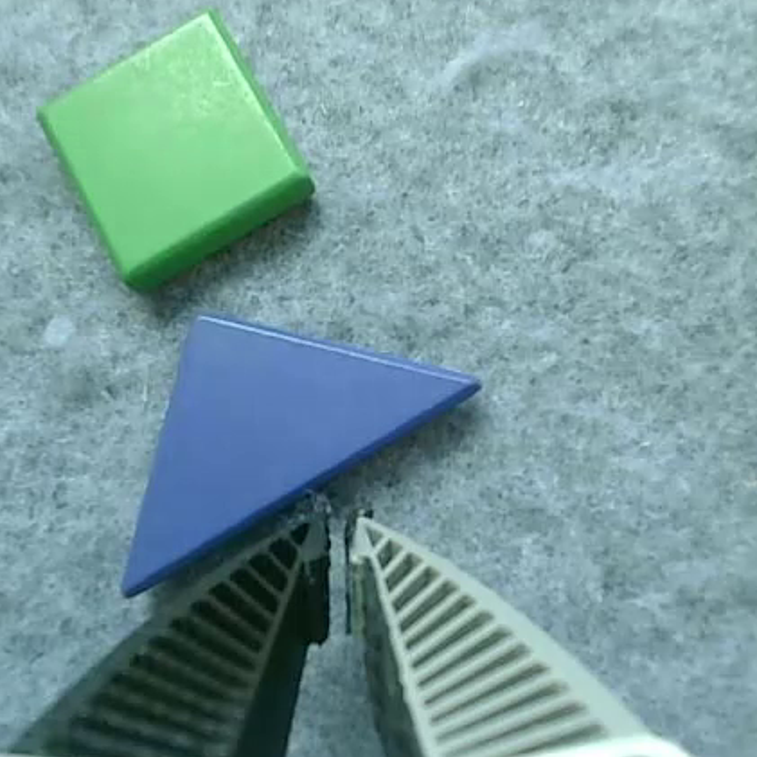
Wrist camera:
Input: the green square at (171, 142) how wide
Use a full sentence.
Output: The width across the green square at (171, 142) works out to 3.5 cm.
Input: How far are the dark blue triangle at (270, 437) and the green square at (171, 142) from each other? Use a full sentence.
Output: A string stretched from the dark blue triangle at (270, 437) to the green square at (171, 142) would measure 5.2 cm.
